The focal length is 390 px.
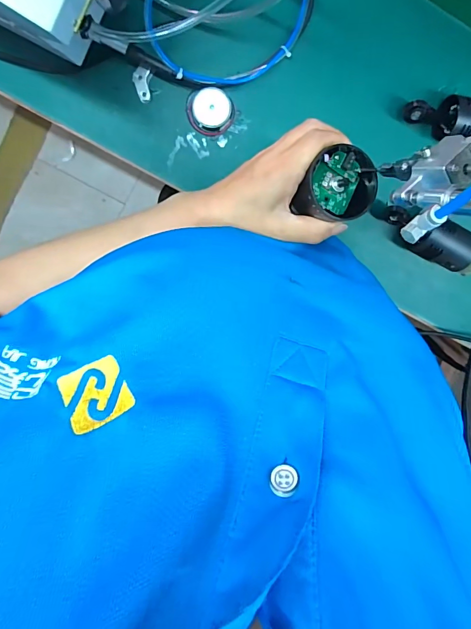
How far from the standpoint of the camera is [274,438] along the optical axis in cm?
16.6

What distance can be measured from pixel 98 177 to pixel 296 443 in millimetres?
1151

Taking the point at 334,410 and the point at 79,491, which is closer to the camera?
the point at 79,491

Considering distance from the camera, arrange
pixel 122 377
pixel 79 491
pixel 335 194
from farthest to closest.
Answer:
pixel 335 194, pixel 122 377, pixel 79 491

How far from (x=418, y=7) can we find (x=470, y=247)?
29.4cm

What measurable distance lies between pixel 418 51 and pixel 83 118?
0.412 meters

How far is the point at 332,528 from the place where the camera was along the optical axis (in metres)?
0.156

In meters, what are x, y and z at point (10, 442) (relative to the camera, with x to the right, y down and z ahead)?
(-0.078, 0.042, 0.151)

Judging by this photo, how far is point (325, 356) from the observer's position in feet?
0.619

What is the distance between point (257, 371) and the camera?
7.05 inches

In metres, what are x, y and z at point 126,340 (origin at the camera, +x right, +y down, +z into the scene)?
(-0.046, 0.009, 0.175)

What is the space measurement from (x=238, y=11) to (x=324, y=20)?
0.400 ft

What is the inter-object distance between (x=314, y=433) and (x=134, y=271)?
4.27 inches

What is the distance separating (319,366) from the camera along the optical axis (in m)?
0.186

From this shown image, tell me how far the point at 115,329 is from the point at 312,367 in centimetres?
9.0

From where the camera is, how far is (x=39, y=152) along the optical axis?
44.29 inches

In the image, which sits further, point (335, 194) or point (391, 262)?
point (391, 262)

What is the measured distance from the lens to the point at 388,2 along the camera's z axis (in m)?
0.382

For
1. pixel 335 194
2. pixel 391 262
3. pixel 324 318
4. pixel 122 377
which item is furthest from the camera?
pixel 391 262

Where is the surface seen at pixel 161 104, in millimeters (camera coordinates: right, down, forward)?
(-89, -252, 427)

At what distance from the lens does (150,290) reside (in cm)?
18.5

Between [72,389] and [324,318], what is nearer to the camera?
[72,389]

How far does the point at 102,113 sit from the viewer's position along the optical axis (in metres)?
0.429
